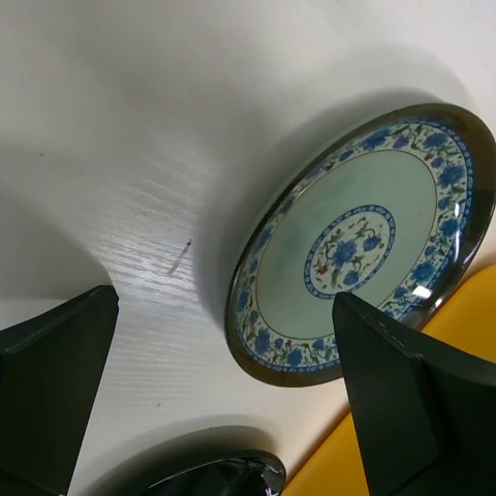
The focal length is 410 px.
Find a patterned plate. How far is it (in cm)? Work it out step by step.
Position in the image: (381, 221)
Endpoints: (243, 367), (484, 126)
Span in pixels = sqrt((484 - 243)^2 + (367 - 126)^2) = 341 px
Actual span ≈ 14.7 cm
Distance = focal length * actual span / span in pixels = 410 * 14.7 / 341 = 17.7 cm
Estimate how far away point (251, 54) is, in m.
0.12
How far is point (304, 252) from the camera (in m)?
0.18
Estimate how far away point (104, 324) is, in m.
0.14
